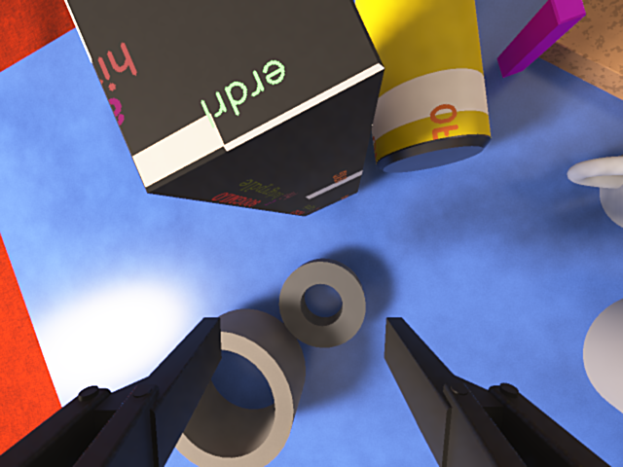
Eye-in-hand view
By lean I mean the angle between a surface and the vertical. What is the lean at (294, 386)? 1°
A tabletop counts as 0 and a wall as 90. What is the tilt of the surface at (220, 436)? 90°
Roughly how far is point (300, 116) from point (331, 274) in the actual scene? 16cm
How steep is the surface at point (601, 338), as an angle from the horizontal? 87°
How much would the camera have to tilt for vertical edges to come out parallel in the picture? 81°
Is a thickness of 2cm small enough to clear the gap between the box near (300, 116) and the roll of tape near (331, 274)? yep
